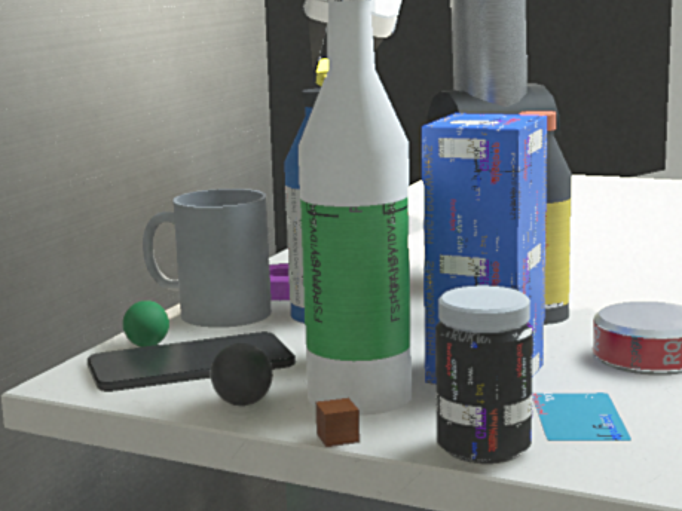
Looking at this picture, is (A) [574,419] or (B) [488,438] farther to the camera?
(A) [574,419]

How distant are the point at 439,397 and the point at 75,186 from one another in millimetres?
790

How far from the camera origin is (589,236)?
1323mm

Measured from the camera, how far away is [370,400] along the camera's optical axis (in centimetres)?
82.7

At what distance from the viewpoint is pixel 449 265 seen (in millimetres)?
857

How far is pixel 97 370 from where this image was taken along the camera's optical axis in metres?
0.91

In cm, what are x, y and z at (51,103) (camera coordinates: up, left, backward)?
(18.0, 34.2, -136.5)

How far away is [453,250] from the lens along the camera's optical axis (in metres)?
0.85

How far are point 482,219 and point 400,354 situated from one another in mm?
111

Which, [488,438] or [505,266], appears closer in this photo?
[488,438]

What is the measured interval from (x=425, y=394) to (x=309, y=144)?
8.13 inches

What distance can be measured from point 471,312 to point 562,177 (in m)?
0.31

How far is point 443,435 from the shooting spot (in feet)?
2.47

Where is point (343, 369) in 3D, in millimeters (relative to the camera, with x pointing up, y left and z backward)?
(-79, -2, -822)

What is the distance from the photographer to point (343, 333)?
0.82 meters

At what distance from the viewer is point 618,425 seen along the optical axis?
0.80 meters
